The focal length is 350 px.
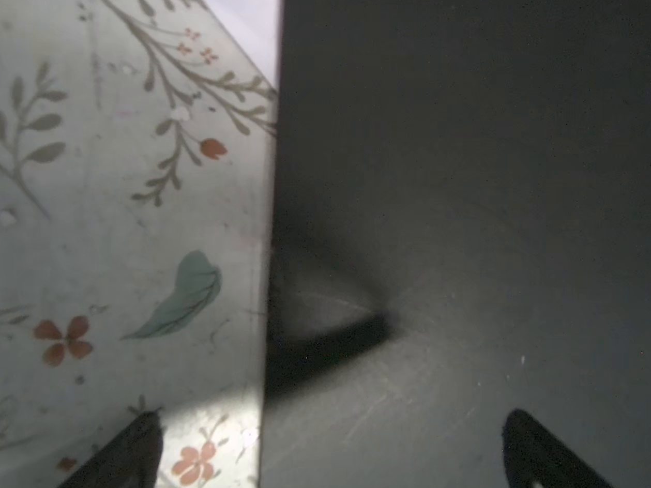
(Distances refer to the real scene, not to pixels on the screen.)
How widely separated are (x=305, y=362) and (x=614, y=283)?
0.139m

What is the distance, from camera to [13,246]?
0.267 ft

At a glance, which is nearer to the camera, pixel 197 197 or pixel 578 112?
pixel 197 197

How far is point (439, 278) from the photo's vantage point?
119 millimetres

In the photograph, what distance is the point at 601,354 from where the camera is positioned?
6.10 inches

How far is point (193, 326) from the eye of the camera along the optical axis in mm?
97

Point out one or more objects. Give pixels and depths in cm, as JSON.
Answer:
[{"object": "black cover", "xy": [505, 164], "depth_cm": 12.0}]

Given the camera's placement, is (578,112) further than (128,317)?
Yes

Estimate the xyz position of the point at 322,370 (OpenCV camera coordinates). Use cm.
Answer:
(-0.1, 3.7, 11.2)

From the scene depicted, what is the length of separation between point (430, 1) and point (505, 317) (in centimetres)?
10.5

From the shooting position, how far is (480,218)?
0.394 ft

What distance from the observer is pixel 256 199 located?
0.097 m

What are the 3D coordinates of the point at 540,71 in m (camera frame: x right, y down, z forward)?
(0.075, -0.056, 0.118)

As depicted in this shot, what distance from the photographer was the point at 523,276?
131mm

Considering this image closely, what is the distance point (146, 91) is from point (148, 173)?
19 mm

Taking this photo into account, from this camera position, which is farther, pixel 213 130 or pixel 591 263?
pixel 591 263

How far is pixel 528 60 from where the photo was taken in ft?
0.380
